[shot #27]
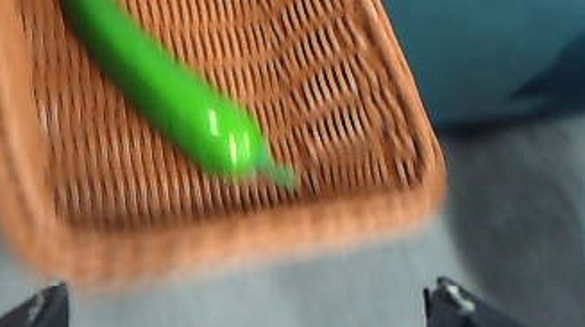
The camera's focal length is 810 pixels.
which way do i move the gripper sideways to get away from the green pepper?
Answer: Right.
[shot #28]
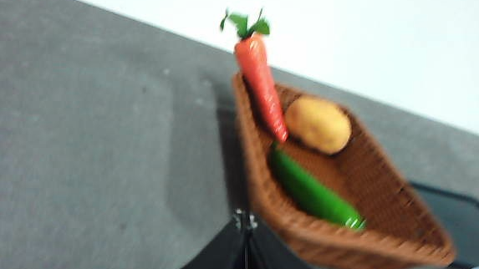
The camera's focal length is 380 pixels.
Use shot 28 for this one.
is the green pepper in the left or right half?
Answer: Right.
